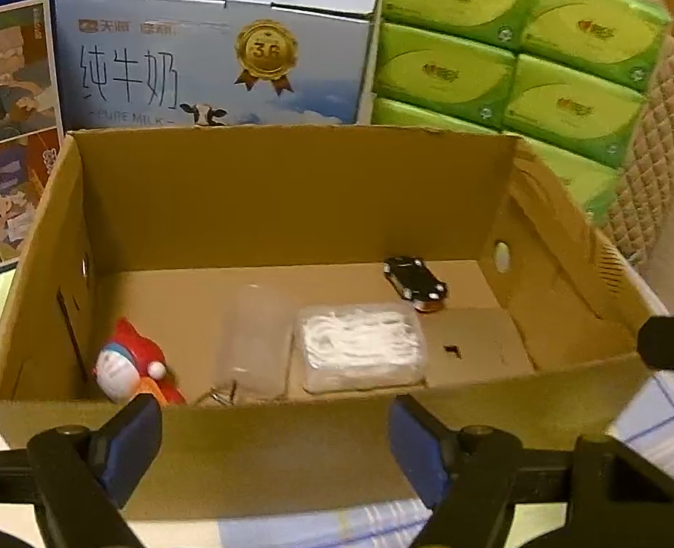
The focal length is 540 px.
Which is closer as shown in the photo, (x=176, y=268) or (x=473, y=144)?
(x=473, y=144)

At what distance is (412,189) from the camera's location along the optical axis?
40.3 centimetres

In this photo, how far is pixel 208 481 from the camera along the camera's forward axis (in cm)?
23.5

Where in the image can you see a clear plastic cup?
(255, 350)

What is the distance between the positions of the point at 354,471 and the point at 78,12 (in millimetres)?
376

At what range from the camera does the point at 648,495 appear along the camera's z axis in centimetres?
7.5

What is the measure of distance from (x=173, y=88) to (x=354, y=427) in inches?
11.82

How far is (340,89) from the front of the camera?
376mm

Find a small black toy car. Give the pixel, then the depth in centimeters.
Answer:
(415, 281), 42.0 centimeters

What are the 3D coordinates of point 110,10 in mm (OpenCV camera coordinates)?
(-166, -200, 349)

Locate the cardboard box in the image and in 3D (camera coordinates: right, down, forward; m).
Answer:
(218, 452), at (-0.048, 0.075, 0.216)

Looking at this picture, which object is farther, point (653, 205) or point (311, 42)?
point (653, 205)

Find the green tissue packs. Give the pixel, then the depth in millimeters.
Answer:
(517, 30), 427 millimeters

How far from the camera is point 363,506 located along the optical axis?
298 mm

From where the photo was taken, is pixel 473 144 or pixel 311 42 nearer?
pixel 311 42

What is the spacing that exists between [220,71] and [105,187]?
121 millimetres

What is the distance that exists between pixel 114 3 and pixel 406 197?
0.876 feet

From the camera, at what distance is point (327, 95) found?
0.380 metres

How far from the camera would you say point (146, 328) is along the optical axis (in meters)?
0.369

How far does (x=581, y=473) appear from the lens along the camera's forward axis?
3.16 inches

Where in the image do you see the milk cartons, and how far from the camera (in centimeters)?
[218, 44], 36.2 centimeters

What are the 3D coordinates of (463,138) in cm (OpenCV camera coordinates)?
(9.3, -9.8, 37.9)
